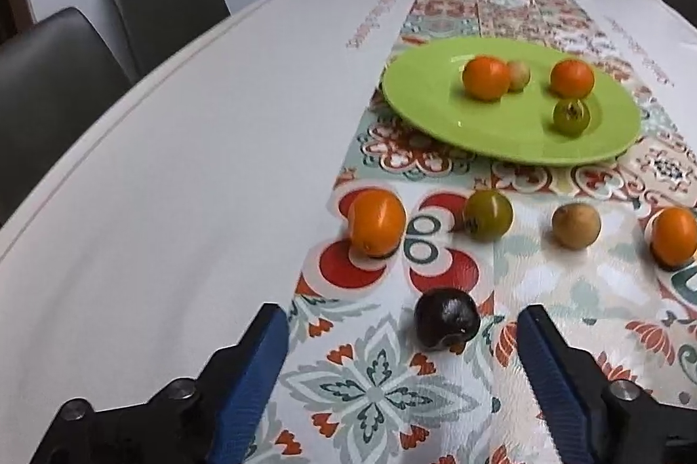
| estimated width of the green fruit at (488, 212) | 1.1 in. |
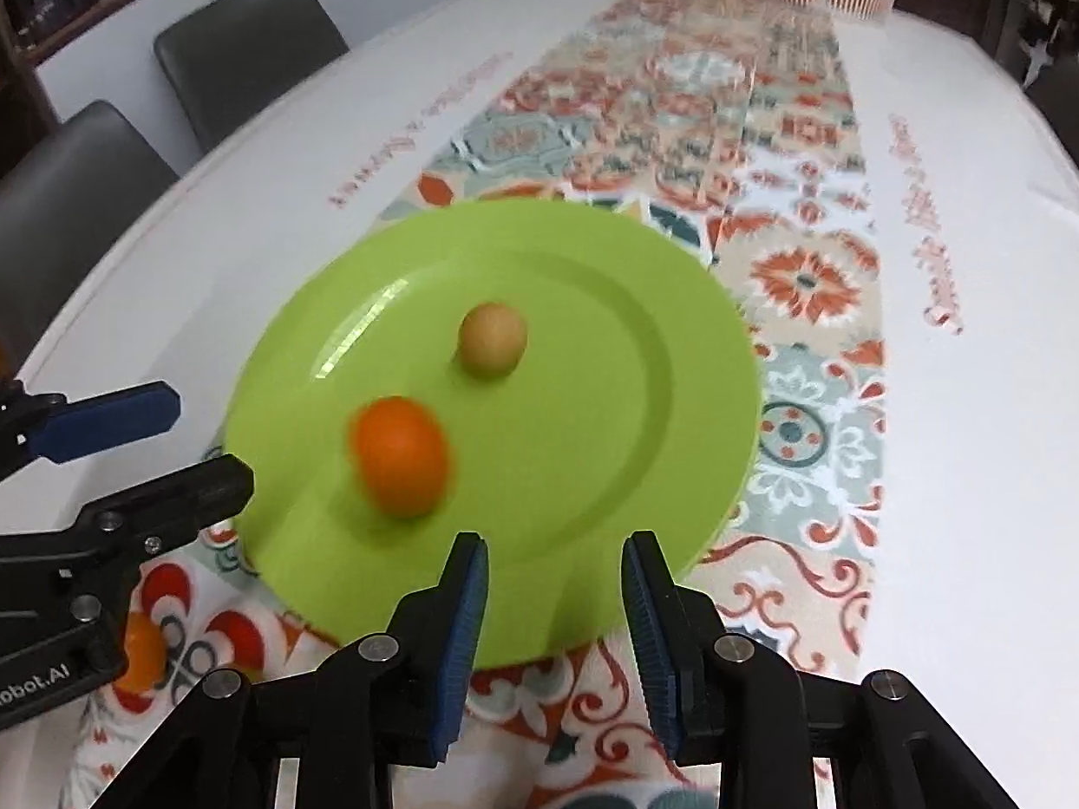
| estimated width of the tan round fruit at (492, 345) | 1.1 in. |
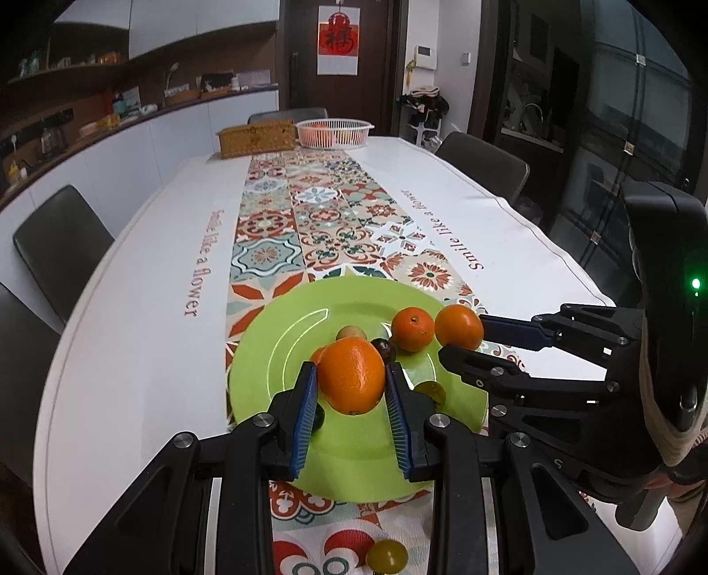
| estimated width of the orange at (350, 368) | 1.1 in. |
